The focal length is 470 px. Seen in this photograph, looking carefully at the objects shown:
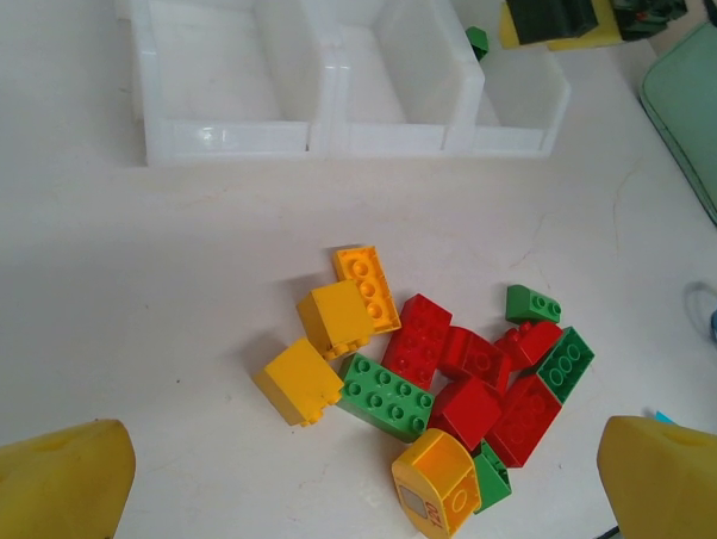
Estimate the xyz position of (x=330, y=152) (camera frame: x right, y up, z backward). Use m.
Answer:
(-0.020, 0.084, -0.335)

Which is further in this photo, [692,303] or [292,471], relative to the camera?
[692,303]

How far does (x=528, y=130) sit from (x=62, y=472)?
43.4cm

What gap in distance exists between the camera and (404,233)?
0.377 metres

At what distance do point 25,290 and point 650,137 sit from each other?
698mm

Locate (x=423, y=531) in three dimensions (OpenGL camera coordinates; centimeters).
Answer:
(3.9, -15.8, -28.1)

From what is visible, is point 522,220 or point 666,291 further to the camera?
point 666,291

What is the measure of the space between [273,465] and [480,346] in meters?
0.167

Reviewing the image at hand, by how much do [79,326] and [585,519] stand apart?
37.0 cm

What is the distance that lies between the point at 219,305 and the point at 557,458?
277mm

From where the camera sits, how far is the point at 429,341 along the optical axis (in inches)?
12.81

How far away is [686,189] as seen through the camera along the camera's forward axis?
0.602 m

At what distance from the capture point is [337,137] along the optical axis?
332 mm

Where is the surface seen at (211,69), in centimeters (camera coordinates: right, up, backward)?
(-11.4, 15.4, -35.9)

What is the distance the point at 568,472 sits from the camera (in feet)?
1.169

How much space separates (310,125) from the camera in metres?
0.319

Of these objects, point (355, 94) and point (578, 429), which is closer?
point (578, 429)

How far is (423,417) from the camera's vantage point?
0.988ft

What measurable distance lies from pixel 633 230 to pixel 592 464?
0.271 metres

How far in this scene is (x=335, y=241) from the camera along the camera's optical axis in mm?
347

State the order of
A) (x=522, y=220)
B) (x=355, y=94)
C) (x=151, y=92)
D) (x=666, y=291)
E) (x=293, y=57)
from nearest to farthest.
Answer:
1. (x=151, y=92)
2. (x=293, y=57)
3. (x=355, y=94)
4. (x=522, y=220)
5. (x=666, y=291)

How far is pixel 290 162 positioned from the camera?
357mm

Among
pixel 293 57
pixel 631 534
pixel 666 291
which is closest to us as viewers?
pixel 631 534
